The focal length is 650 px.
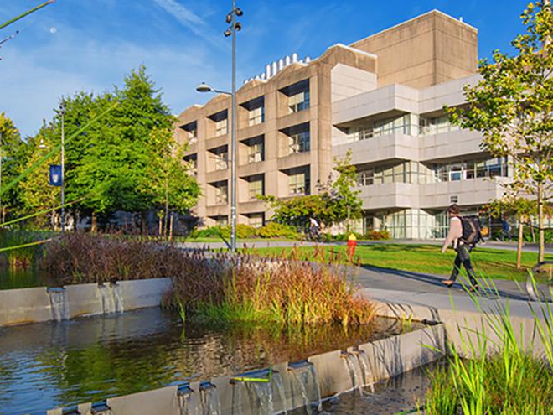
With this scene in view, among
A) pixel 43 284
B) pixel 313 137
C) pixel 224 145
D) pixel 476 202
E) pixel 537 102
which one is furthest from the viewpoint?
pixel 224 145

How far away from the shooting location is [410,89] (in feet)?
158

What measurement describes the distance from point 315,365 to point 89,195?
160 inches

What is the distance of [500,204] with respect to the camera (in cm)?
2057

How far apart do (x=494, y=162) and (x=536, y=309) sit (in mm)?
38768

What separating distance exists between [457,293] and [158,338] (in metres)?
5.24

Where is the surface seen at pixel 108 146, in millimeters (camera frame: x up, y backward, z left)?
(3714, -39038, 10210)

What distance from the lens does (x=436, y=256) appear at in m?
22.1

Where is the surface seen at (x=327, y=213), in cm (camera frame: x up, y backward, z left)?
(-42, -4654, -362)

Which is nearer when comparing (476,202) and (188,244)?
(188,244)

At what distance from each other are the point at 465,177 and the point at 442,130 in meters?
4.09

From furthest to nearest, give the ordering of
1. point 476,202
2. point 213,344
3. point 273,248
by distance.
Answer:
point 476,202, point 273,248, point 213,344

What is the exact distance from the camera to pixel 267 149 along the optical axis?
5734 centimetres

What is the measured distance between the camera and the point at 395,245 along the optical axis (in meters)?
31.4

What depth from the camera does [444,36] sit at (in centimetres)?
5204

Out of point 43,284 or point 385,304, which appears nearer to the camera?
point 385,304

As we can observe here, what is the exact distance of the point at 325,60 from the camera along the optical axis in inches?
2095

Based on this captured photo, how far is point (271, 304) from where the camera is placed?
361 inches

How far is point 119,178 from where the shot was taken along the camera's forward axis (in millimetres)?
38402

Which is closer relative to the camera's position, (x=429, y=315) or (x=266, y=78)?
(x=429, y=315)

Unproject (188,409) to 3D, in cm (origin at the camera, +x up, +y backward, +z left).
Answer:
(-147, -468, 64)

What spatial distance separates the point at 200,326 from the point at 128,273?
4463mm

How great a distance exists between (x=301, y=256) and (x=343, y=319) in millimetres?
1345
